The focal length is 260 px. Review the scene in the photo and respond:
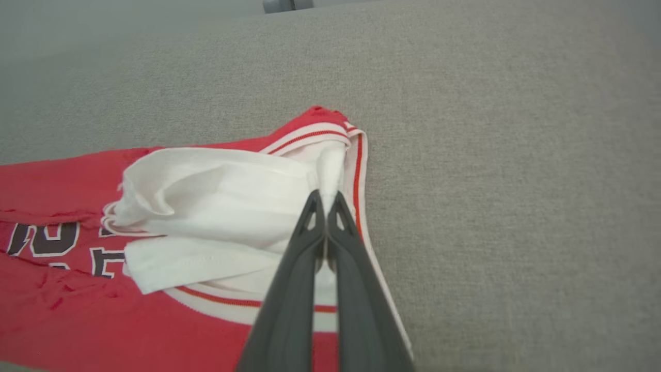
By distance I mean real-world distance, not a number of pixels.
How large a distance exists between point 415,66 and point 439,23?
2.78 inches

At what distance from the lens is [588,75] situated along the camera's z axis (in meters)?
0.194

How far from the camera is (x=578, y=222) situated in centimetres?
14.8

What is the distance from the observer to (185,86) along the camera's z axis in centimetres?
24.7

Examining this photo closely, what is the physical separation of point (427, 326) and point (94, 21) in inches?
36.16

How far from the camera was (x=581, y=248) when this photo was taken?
143 mm

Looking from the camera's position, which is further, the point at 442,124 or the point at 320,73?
the point at 320,73

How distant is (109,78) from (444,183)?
14.55 inches

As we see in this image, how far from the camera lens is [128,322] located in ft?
0.513

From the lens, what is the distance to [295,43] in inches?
10.11

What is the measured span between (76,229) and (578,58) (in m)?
0.428

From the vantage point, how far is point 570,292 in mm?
135

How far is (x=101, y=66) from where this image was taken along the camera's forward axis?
29.9 centimetres

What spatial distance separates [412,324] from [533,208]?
10.4 centimetres

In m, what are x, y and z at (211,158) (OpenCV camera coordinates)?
(-0.066, -0.014, 0.142)

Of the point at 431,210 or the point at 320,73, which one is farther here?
the point at 320,73

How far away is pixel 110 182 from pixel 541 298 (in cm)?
29.2

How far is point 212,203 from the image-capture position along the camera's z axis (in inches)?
5.70

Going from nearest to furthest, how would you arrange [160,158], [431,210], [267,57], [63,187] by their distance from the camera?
1. [160,158]
2. [431,210]
3. [63,187]
4. [267,57]

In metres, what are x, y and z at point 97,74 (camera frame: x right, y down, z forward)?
(-0.278, -0.130, 0.290)

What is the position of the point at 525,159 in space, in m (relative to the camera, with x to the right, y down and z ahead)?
(0.134, -0.016, 0.168)

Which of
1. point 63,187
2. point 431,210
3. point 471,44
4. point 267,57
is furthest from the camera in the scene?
point 267,57

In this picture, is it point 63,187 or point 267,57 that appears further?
point 267,57
